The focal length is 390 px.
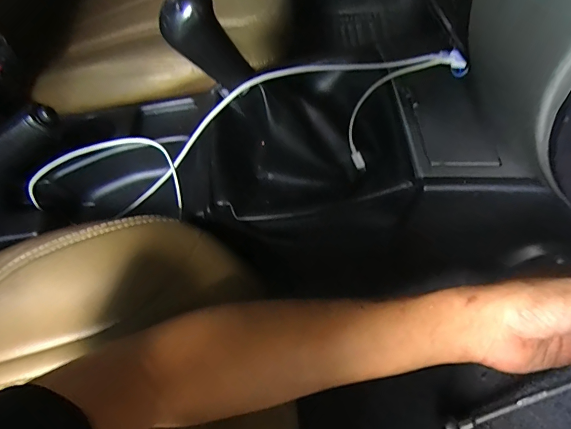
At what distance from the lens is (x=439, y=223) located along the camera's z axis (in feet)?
1.407

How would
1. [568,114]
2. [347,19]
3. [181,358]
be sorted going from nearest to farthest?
[568,114] → [181,358] → [347,19]

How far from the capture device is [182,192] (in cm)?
46.6

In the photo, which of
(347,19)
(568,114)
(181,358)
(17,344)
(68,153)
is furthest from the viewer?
(347,19)

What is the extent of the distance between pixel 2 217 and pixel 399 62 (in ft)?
1.630

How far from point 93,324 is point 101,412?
5.06 inches

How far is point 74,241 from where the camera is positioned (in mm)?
391

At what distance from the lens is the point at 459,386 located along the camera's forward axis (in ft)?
1.755

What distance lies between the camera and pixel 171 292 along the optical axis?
367 mm

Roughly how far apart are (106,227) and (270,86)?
0.725 feet

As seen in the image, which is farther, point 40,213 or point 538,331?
point 40,213

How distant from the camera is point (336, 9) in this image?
3.149 ft

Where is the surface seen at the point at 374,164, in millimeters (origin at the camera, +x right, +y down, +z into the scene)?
(100, -56, 440)

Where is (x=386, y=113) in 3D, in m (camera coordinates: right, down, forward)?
(0.114, -0.114, 0.444)

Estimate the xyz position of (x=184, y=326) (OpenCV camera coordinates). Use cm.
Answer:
(-7.3, 8.2, 28.7)

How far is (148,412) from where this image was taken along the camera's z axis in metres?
0.265

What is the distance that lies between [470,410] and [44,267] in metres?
0.541

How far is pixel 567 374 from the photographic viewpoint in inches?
21.25

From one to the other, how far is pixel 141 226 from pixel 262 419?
0.213m

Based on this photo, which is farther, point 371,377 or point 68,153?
point 68,153

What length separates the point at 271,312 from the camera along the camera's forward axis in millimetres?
294

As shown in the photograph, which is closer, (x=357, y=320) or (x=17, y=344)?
(x=357, y=320)

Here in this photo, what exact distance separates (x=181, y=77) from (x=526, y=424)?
2.106ft
